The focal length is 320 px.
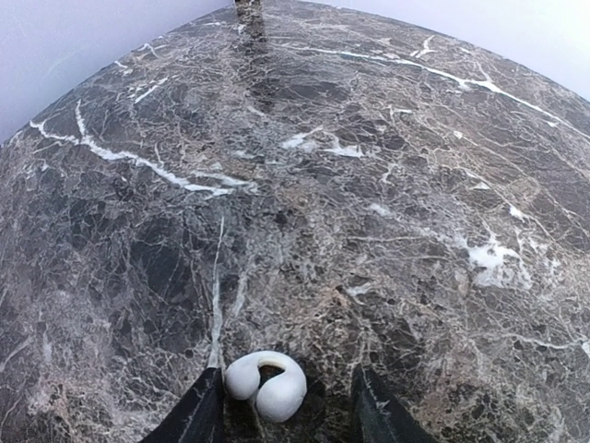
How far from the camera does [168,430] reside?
58 mm

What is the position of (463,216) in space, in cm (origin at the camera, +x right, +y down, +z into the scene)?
(8.2, -0.3, 13.2)

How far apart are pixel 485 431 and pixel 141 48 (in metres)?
0.434

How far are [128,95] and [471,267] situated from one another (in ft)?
0.905

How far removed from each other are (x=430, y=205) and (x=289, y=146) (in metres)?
0.080

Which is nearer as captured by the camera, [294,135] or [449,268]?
[449,268]

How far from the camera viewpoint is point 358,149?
0.163 meters

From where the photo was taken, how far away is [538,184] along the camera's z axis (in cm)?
13.8

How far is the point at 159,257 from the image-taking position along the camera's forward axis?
135 millimetres

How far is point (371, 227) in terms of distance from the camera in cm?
13.4

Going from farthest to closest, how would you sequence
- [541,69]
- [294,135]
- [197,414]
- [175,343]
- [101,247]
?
[541,69] > [294,135] > [101,247] > [175,343] > [197,414]

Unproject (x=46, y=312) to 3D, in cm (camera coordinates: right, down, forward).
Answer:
(-11.9, 4.5, 12.1)

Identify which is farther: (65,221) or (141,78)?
(141,78)

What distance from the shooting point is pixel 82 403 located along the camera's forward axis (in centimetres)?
9.6

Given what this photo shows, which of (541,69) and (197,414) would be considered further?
(541,69)

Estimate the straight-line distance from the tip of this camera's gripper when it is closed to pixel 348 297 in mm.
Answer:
40

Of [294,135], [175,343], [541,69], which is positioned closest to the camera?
[175,343]

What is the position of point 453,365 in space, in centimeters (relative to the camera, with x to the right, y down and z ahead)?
(6.0, 5.1, 9.5)

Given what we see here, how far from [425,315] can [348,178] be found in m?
0.075

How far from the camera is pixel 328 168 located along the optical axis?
6.16 inches

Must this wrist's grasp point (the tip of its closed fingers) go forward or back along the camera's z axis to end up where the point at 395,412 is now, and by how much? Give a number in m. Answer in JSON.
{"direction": "back", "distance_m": 0.029}

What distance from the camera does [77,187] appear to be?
0.562 feet

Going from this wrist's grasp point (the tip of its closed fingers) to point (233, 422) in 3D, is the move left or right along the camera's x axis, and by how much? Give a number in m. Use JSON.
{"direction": "left", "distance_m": 0.018}

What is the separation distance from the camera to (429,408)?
8.8 cm

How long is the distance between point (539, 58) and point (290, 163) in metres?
0.296

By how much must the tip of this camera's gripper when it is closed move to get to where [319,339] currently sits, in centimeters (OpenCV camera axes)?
(1.2, -1.0, 1.4)

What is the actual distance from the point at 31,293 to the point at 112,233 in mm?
59
